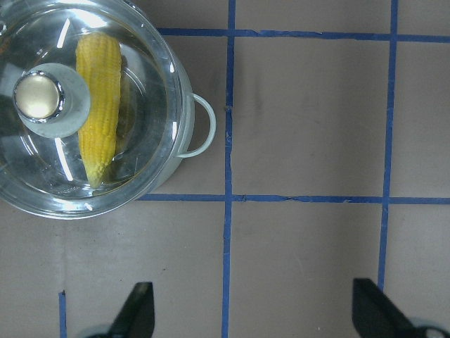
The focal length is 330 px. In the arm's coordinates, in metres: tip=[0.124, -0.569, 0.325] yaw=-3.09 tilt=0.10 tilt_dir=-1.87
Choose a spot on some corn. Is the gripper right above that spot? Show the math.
Corn: pixel (99, 58)
Spot straight below the gripper: (229, 207)
Offset right in the image ≈ -0.148 m
Offset up in the image ≈ 0.188 m
Image right, in the arm's axes = (cos(yaw), sin(yaw)) = (cos(-3.09), sin(-3.09)) = (-0.999, -0.052)
Image up, in the arm's axes = (-sin(yaw), cos(yaw)) = (0.052, -0.999)
Move = offset right × image right + offset up × image up = -0.148 × (-0.999, -0.052) + 0.188 × (0.052, -0.999) = (0.158, -0.180) m
Target = tip + move = (0.124, -0.569) + (0.158, -0.180) = (0.282, -0.749) m
Length of the move = √(0.158² + (-0.180)²) = 0.240 m
Lined up (within 0.02 m)? 0.240 ≥ 0.02, so no
